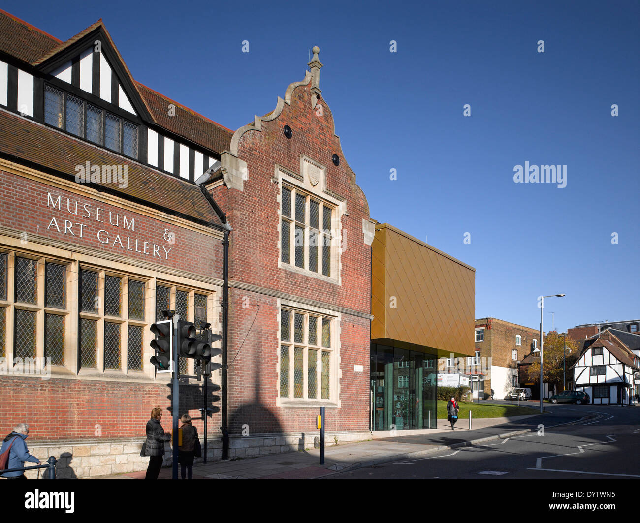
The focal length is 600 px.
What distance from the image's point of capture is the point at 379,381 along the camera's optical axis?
90.9 ft

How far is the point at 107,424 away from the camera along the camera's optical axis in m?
13.8

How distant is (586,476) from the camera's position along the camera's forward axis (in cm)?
1314

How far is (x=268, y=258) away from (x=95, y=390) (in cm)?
679

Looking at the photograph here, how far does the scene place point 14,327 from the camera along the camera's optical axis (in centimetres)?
1252

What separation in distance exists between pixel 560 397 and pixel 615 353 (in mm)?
11822

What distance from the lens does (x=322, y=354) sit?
20625mm

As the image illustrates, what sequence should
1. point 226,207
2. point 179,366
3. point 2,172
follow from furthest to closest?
1. point 226,207
2. point 179,366
3. point 2,172

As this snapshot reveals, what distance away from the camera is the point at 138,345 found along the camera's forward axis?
49.3 feet

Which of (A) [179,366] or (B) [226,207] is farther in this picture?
(B) [226,207]

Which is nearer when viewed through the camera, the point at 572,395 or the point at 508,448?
the point at 508,448

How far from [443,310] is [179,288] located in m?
16.6

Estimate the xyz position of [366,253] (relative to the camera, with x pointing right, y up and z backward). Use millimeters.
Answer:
(1811, 326, -23219)

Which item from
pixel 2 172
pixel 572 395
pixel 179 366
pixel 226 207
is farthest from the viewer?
pixel 572 395

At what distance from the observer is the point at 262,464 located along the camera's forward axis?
617 inches

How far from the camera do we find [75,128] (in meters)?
15.4

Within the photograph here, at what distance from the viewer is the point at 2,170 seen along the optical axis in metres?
12.5

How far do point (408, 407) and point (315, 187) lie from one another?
13.8 m

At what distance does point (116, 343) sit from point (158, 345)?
3.86 m

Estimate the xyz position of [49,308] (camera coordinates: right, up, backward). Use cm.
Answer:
(-594, -104, -1311)

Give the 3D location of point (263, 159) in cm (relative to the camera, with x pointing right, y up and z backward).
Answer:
(-178, 324, -1889)

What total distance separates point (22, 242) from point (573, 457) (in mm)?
15218

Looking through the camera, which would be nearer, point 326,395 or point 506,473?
point 506,473
